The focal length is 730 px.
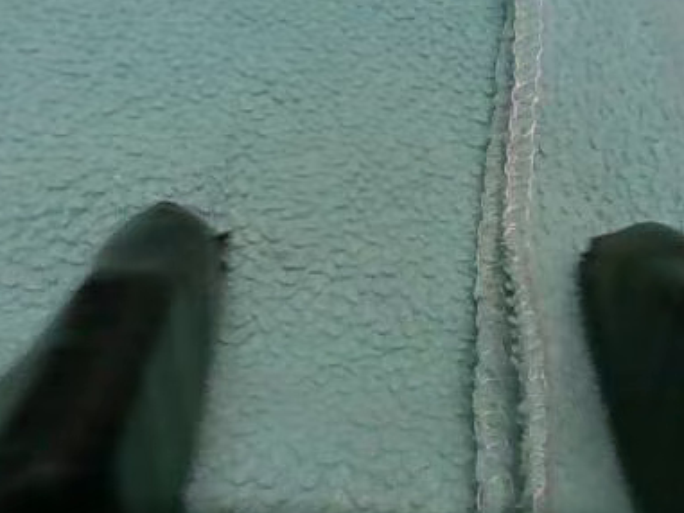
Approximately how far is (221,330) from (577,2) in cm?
8.2

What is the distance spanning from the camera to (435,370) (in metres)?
0.093

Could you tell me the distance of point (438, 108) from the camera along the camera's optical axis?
0.111 meters

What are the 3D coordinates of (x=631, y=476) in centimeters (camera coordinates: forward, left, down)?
(8.4, -3.3, 2.5)

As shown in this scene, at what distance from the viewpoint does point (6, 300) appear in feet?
0.305

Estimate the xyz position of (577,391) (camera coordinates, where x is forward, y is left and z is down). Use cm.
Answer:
(9.1, -2.9, 1.7)

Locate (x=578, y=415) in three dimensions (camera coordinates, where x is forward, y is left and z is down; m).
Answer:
(0.089, -0.029, 0.019)

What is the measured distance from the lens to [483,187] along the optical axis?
0.342ft

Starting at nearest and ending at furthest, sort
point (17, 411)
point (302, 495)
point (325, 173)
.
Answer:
1. point (17, 411)
2. point (302, 495)
3. point (325, 173)

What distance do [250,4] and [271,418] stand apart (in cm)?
6.8

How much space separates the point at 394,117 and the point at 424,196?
0.014m

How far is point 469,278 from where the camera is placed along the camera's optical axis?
0.099 m

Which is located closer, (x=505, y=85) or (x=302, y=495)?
(x=302, y=495)

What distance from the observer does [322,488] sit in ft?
0.280

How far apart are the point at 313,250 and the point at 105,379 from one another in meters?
0.041

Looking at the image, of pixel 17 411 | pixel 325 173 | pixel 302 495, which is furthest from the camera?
pixel 325 173

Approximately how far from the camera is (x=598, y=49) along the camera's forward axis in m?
0.118

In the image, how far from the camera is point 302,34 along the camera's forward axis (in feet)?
0.379

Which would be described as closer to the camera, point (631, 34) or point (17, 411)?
point (17, 411)

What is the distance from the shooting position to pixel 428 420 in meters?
0.090

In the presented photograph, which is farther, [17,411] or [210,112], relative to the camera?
[210,112]

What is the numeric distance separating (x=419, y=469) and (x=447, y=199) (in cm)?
3.7

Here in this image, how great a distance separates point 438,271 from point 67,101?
6.0 centimetres
